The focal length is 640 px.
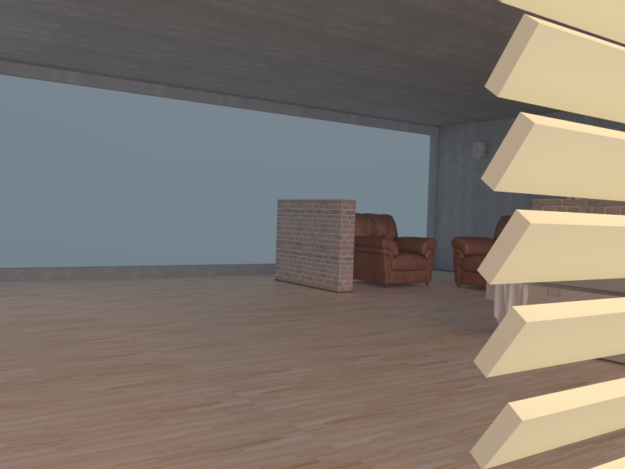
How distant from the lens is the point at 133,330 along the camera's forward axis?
4.57 meters

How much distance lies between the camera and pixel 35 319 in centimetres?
488

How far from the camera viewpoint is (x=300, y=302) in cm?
630

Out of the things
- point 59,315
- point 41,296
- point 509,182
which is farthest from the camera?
point 41,296

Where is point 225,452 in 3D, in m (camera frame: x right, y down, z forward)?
(-0.31, 0.78, 2.31)

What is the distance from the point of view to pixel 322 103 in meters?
9.05

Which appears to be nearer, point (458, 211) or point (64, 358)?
point (64, 358)

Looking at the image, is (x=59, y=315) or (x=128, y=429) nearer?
(x=128, y=429)

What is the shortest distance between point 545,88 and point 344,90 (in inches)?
308

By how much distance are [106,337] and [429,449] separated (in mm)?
2648

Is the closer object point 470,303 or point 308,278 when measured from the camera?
point 470,303

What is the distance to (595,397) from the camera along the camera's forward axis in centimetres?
46

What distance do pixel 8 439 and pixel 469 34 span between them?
465 cm

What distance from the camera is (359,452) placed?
234 cm

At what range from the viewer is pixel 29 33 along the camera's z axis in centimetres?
602

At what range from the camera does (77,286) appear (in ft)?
22.9

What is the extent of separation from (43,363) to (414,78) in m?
5.18

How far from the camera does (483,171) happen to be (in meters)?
10.1

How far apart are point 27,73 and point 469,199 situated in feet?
21.9

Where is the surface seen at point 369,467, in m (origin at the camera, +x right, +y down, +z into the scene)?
(0.20, 0.80, 2.20)

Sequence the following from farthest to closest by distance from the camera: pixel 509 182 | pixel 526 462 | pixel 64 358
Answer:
pixel 64 358 > pixel 526 462 > pixel 509 182

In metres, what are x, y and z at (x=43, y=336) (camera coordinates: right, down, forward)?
(-1.78, 0.67, 4.28)

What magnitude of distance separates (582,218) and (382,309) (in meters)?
5.59
